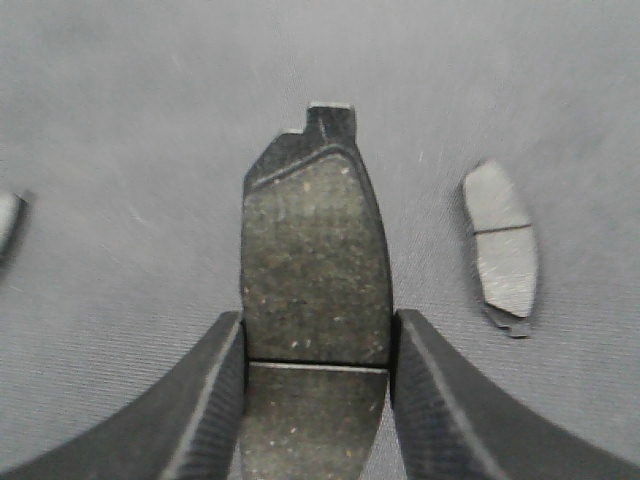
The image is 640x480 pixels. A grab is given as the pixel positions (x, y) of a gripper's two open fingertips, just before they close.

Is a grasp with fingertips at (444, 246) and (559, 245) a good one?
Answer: Yes

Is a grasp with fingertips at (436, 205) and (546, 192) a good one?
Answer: Yes

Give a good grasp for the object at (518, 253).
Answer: [[452, 243], [549, 235]]

